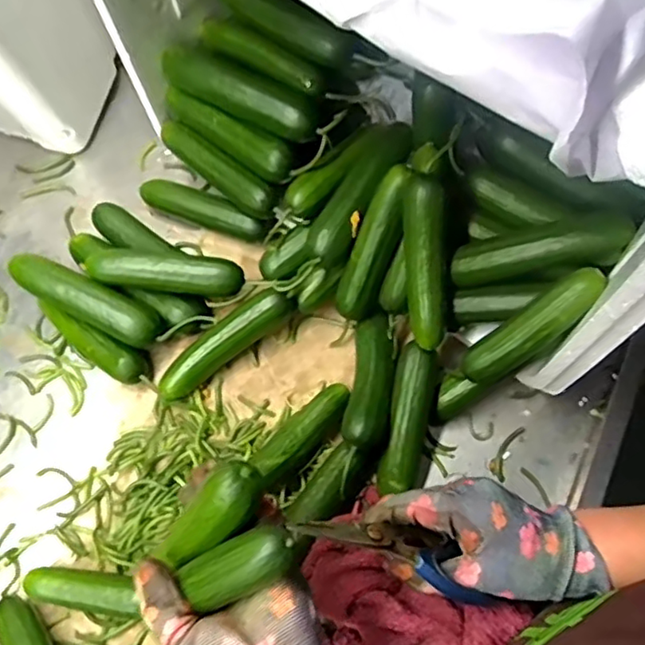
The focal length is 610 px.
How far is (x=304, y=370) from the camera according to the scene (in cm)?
52.9

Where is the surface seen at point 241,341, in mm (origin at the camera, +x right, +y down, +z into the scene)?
(-66, 18, 513)

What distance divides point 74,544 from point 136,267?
228 millimetres

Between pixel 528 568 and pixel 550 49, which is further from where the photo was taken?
pixel 528 568

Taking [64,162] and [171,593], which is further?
[64,162]

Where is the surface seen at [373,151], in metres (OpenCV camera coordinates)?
(0.042, -0.134, 0.503)

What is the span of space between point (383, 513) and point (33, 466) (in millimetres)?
322

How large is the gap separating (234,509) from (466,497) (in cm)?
13.4

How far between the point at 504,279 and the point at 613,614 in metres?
0.251

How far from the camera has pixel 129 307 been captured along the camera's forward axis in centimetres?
50.5

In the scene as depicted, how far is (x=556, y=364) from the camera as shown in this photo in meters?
0.434

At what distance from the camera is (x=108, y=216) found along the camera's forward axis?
56.3 centimetres

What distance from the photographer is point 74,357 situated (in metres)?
0.545

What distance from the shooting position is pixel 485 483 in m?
0.357

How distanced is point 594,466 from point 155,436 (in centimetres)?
36.8

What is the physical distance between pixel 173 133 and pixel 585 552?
0.468 metres

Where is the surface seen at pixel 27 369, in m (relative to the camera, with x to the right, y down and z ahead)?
(-0.256, 0.043, 0.542)

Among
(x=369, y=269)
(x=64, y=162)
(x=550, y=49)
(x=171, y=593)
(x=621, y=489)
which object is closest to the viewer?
(x=550, y=49)

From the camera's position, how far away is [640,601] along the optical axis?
0.871ft

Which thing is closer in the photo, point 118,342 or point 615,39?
point 615,39

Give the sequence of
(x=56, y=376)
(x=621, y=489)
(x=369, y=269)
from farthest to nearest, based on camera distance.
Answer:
(x=621, y=489) > (x=56, y=376) > (x=369, y=269)

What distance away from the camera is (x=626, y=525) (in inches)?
14.18

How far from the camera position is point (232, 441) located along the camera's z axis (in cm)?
50.1
